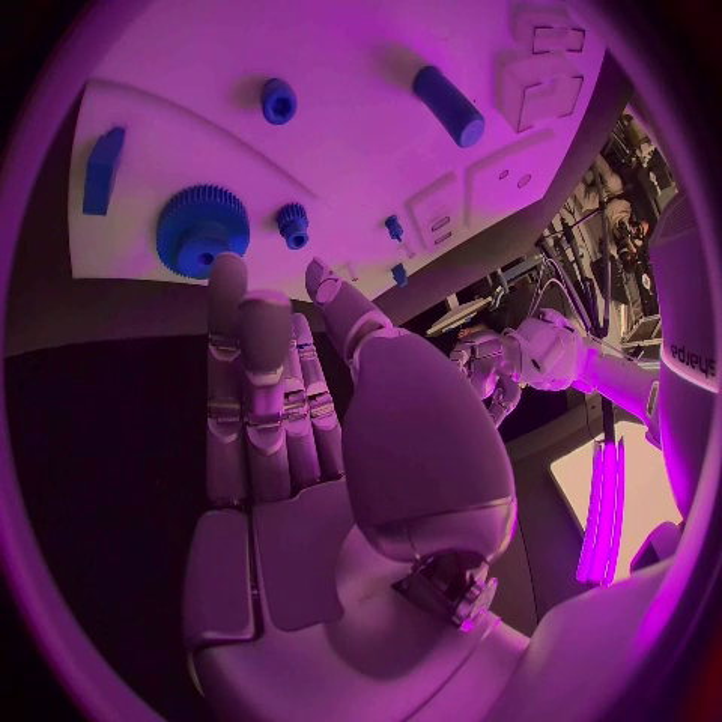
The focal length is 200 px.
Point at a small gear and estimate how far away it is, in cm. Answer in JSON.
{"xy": [294, 224], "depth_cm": 11.6}
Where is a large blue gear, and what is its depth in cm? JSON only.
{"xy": [203, 229], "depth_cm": 8.2}
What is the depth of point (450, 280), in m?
0.453
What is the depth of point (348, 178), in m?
0.111
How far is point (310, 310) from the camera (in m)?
0.286
